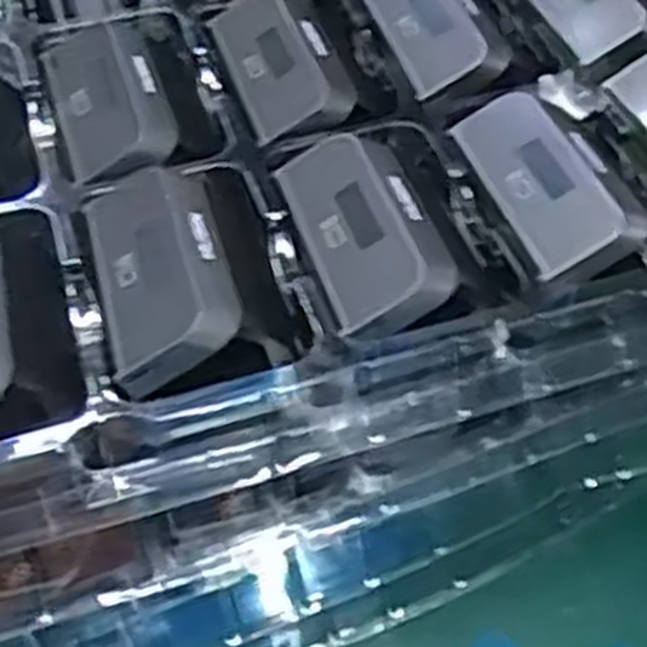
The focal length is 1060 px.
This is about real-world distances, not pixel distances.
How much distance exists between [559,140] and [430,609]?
6.01 inches

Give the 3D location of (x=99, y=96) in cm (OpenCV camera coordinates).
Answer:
(-7.4, -7.5, 35.6)

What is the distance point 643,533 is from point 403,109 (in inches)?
6.50

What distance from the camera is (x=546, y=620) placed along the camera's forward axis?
33.6 cm

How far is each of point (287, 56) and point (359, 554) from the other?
166 millimetres

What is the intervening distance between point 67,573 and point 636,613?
17.7cm

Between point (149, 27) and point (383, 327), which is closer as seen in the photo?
point (383, 327)

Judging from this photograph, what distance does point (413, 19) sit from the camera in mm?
373

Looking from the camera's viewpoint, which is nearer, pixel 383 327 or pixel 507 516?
pixel 383 327

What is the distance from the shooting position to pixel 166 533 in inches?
12.08

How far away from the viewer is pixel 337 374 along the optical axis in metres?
0.281

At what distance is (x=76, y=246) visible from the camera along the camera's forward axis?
0.316 meters

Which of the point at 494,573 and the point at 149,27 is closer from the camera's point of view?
the point at 494,573

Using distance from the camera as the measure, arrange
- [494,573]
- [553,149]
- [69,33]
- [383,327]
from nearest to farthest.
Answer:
[383,327]
[553,149]
[494,573]
[69,33]

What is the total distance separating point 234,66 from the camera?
368 millimetres

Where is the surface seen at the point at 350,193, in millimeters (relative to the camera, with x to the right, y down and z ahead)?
(8, -38, 310)

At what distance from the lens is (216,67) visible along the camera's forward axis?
37.0 centimetres

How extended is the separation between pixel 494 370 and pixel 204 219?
0.304 feet

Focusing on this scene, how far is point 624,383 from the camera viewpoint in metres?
0.316

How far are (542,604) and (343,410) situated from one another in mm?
106

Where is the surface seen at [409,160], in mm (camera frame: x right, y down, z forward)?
(28, -53, 342)

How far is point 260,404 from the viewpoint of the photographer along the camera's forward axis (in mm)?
283

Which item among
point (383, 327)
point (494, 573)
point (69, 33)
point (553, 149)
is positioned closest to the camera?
point (383, 327)
